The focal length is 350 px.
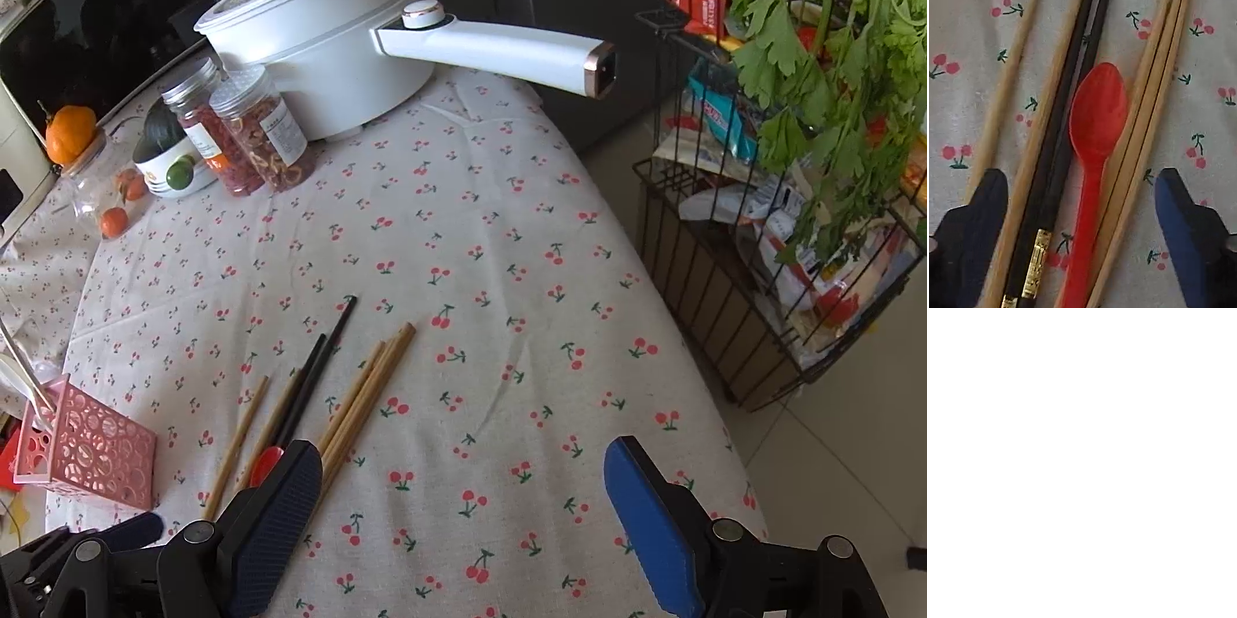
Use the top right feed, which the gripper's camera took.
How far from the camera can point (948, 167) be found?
0.507 ft

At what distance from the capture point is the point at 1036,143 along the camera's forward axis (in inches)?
6.37

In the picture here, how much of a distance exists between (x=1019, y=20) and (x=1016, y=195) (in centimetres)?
9.0

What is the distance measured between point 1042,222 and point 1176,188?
7.2 cm

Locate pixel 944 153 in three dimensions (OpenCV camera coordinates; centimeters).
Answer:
(-6.4, 0.1, 15.5)

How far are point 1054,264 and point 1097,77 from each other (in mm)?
90

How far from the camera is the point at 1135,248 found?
16.7cm

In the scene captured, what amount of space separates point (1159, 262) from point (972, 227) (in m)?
0.109

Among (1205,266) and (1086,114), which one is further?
(1086,114)

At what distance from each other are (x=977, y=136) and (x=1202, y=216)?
0.109m

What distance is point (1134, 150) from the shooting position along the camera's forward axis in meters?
0.171

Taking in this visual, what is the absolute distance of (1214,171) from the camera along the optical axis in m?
0.181

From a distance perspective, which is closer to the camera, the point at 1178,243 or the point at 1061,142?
the point at 1178,243

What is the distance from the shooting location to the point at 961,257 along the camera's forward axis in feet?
0.261

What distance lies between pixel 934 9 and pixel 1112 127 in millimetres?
112

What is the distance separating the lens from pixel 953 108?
15.9 centimetres

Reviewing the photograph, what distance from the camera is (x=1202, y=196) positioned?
0.583 ft

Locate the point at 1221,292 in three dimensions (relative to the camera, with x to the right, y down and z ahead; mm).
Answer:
(31, 33, 73)

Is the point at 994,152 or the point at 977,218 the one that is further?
the point at 994,152

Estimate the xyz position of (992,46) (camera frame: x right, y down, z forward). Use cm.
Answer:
(-4.6, -5.3, 16.7)

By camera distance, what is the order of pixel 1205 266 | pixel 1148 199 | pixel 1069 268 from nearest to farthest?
pixel 1205 266, pixel 1069 268, pixel 1148 199

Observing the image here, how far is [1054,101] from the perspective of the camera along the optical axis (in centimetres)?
16.8

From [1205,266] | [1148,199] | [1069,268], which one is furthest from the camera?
[1148,199]
